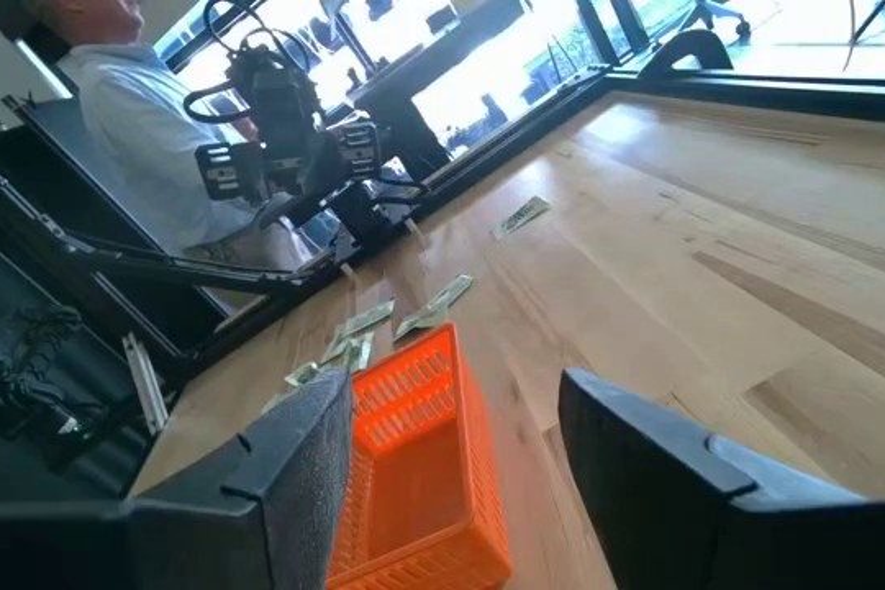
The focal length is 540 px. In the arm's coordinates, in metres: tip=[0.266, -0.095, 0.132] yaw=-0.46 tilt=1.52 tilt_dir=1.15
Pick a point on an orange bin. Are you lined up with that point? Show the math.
Orange bin: at (423, 540)
Going straight down, the gripper lands: below the picture
Error right in the picture ≈ -0.067 m
Error up in the picture ≈ 0.062 m
Picture right, in the arm's axes = (cos(yaw), sin(yaw)) = (cos(-0.46), sin(-0.46)) = (0.896, -0.444)
Picture up, in the arm's axes = (-sin(yaw), cos(yaw)) = (0.444, 0.896)
Move = error right * picture right + error up * picture up = -0.067 * (0.896, -0.444) + 0.062 * (0.444, 0.896) = (-0.033, 0.085) m
New position = tip + move = (0.266, -0.095) + (-0.033, 0.085) = (0.233, -0.010) m
Distance to move = sqrt((-0.033)^2 + 0.085^2) = 0.091 m
Lined up (within 0.02 m)? 0.091 >= 0.02, so no
